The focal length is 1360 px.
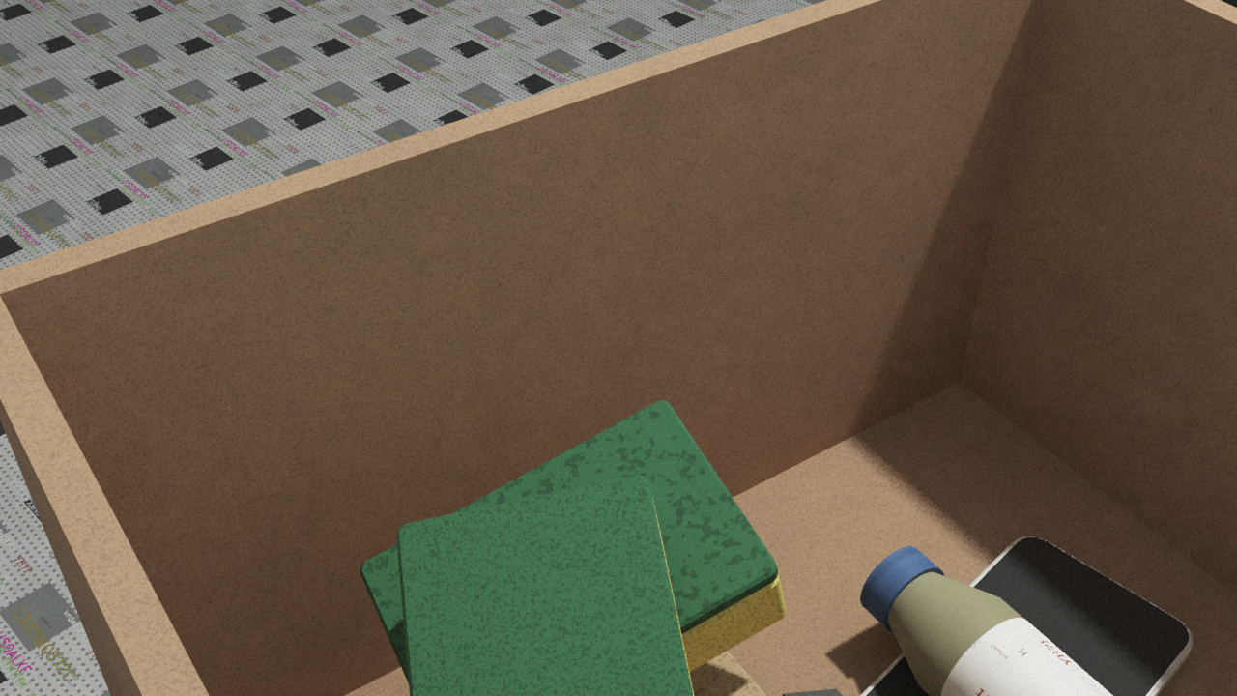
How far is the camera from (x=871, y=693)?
1.629 ft

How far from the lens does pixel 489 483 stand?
0.49 meters

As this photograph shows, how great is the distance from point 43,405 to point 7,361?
0.02 meters

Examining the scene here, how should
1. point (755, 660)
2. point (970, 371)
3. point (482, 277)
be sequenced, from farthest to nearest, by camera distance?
point (970, 371)
point (755, 660)
point (482, 277)

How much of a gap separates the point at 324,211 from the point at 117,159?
1780mm

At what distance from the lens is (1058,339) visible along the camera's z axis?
0.57 metres

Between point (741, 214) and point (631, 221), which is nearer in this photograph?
point (631, 221)

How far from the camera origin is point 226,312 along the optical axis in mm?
380

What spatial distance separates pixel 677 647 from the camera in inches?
12.51

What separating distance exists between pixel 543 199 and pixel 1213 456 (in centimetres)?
28.7

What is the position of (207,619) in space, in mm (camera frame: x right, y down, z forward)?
(-134, 88, 442)

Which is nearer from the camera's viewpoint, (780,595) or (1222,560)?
(780,595)

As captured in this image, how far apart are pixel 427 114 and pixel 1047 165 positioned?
1.67m

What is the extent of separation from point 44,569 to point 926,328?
3.684 ft

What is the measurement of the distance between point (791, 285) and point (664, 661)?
235 mm

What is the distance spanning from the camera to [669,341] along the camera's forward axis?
499 mm

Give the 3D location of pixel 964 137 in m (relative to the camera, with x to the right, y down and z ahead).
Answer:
(0.136, -0.083, 0.535)

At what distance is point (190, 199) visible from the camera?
6.349 ft

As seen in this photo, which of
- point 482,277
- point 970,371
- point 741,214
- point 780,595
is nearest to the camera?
point 780,595

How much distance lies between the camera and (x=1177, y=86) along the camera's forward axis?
478mm

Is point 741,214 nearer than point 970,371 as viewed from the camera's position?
Yes

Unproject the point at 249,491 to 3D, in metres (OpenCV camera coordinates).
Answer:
(-0.115, 0.045, 0.422)

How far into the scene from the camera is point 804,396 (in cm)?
57.1
